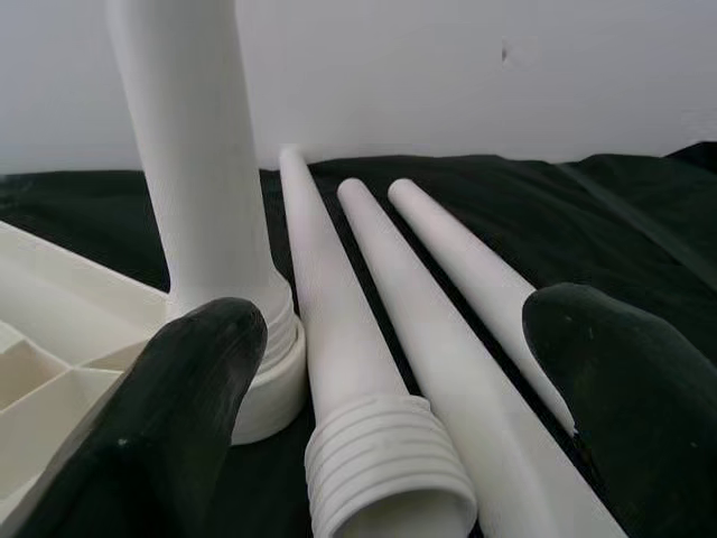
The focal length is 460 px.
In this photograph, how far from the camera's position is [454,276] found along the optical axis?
0.941 ft

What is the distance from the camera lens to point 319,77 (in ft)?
1.330

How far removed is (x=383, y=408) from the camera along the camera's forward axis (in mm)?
149

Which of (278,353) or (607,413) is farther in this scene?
(278,353)

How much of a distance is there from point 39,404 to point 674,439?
19.8 cm

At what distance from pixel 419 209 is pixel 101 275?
0.735 ft

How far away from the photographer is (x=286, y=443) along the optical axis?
0.620 ft

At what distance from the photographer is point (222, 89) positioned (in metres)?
0.117

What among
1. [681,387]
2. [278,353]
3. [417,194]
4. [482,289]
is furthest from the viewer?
[417,194]

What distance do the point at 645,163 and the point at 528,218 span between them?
0.640ft

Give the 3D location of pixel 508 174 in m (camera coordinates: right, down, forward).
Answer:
(0.144, -0.085, 0.436)

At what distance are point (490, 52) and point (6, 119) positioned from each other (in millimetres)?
456

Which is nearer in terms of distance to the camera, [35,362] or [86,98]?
[35,362]

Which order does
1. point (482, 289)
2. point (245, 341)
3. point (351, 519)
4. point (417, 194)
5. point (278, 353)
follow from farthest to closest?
1. point (417, 194)
2. point (482, 289)
3. point (278, 353)
4. point (351, 519)
5. point (245, 341)

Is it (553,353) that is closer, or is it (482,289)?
(553,353)

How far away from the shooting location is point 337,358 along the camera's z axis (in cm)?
17.9

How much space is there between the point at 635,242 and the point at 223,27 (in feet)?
1.121

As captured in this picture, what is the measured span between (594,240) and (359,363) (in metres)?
0.254

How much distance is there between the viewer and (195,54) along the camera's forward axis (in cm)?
11.2

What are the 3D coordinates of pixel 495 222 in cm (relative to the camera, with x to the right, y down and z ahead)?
(11.1, -3.3, 36.7)

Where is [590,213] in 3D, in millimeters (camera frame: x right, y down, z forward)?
(197, -42, 382)

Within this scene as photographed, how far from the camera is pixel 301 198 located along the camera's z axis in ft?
1.171

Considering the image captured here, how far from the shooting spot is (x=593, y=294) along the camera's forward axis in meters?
0.085
